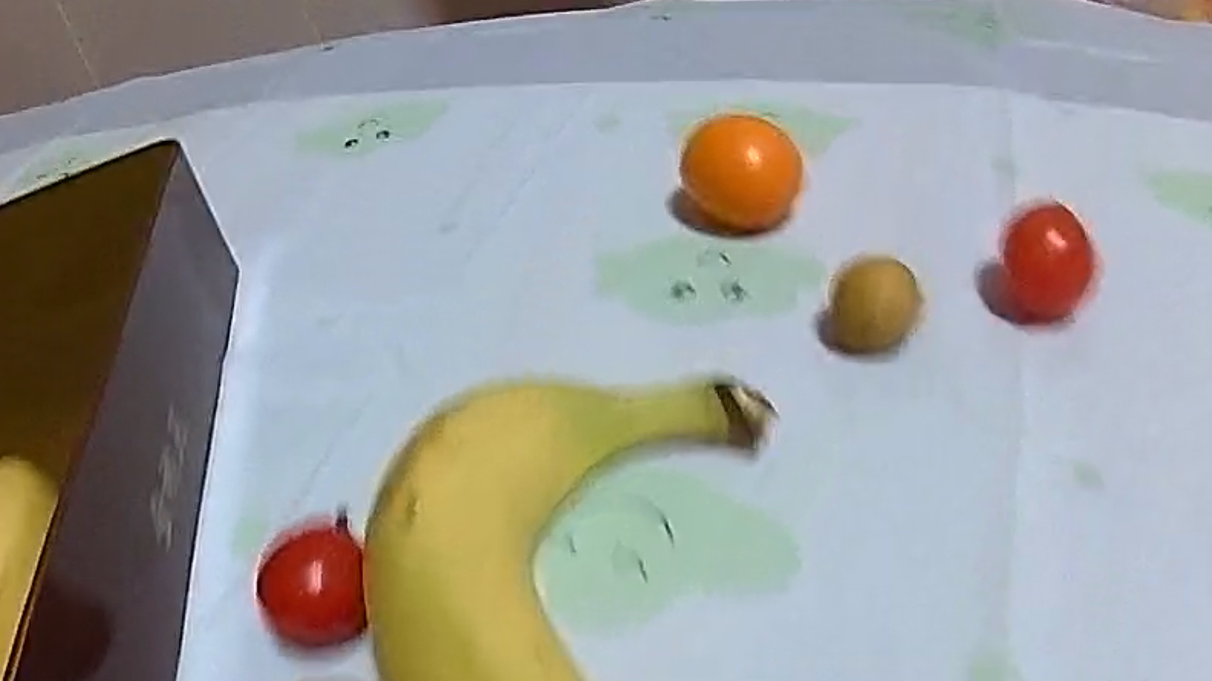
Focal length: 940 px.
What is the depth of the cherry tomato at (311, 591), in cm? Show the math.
True size ~ 2.7 cm
Edges: (308, 520), (314, 650)
Apparent size = sqrt((314 - 308)**2 + (650 - 520)**2) = 130 px
Depth = focal length * true size / apparent size = 940 * 2.7 / 130 = 19.5 cm
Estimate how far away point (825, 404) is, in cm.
21.6
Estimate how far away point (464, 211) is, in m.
0.321
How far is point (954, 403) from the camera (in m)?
0.205
